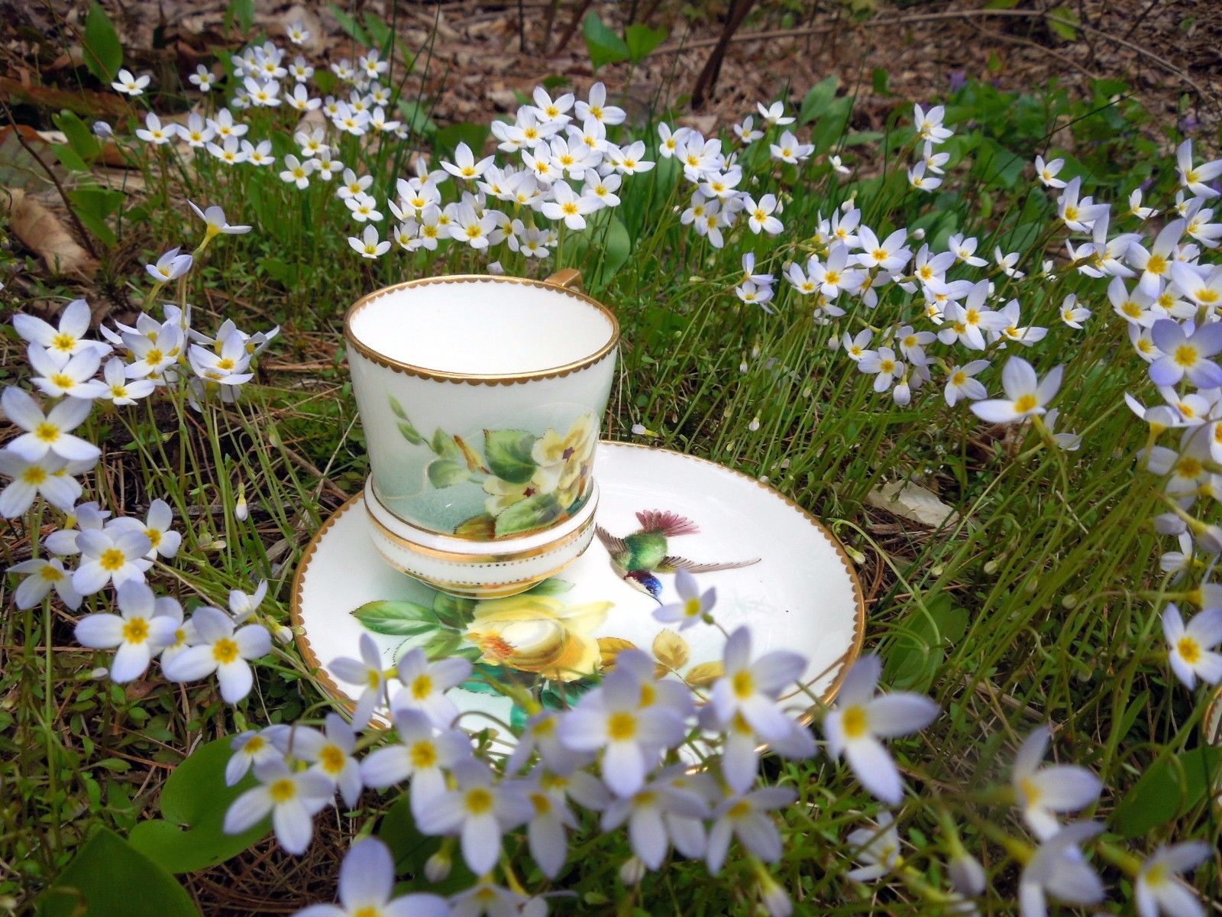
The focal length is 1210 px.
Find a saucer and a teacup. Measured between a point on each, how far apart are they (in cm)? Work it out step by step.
Saucer: at (599, 590), depth ≈ 26.8 cm
Teacup: at (480, 425), depth ≈ 23.4 cm
Gap in the image plane ≈ 4.2 cm
Depth gap = 26.8 - 23.4 = 3.4 cm
Total distance = √(gap in the image plane² + depth gap²) = √(4.2² + 3.4²) = 5.4 cm
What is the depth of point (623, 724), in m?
0.162
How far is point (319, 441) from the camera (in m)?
0.337
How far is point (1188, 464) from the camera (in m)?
0.199
